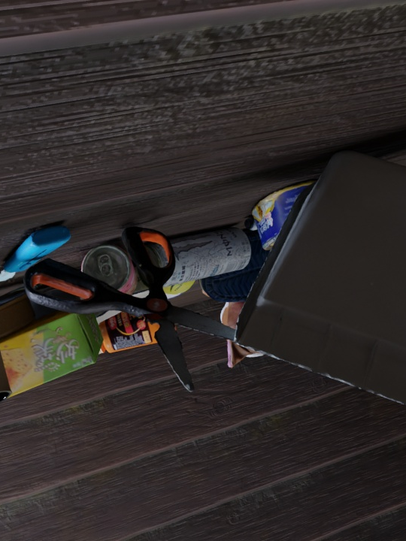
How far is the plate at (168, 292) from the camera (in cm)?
107.0
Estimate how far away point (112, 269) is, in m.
0.795
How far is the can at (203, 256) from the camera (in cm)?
88.5
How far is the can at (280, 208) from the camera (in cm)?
79.2
